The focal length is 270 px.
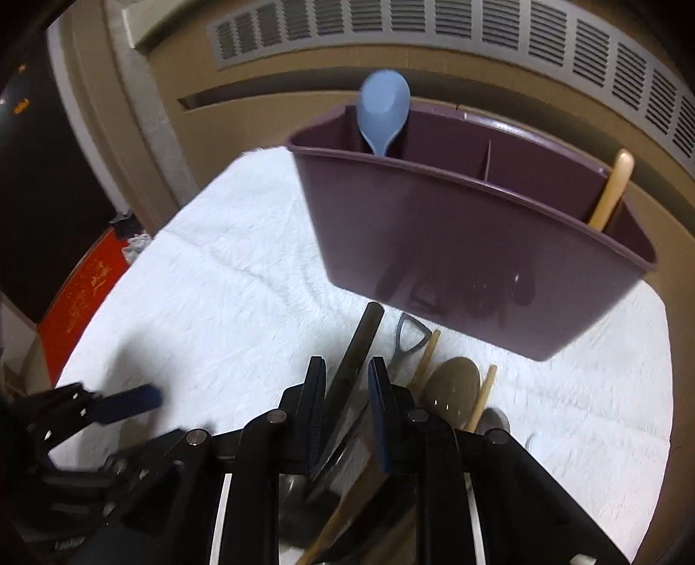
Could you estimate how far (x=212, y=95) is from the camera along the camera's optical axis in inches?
10.98

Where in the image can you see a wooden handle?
(613, 191)

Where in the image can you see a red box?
(82, 296)

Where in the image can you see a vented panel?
(434, 26)

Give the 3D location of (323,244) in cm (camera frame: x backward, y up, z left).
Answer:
(-15.1, 2.8, 1.3)

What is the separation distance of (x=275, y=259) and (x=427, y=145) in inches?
5.89

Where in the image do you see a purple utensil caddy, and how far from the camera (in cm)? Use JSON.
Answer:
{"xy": [478, 243], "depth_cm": 9.8}

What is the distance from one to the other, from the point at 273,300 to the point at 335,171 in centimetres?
12.2

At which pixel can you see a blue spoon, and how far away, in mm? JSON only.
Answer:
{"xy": [385, 115], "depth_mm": 132}

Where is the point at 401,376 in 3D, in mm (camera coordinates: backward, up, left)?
(-159, -51, -34)

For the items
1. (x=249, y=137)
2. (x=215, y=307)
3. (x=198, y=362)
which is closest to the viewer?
(x=198, y=362)

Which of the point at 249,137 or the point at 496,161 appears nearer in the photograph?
the point at 496,161

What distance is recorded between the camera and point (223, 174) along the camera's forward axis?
321 millimetres

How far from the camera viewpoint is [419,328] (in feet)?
0.573

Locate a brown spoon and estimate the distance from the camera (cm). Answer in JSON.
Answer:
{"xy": [451, 391], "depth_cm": 14.7}

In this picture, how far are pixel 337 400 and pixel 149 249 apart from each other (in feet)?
0.930

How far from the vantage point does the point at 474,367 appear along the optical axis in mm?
154

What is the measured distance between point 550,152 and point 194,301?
285mm

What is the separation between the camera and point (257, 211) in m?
0.262

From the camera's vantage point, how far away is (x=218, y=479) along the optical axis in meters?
0.063

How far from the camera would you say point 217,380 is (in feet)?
0.548

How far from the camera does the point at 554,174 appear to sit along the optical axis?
4.37 inches

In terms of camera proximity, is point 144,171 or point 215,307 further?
point 144,171
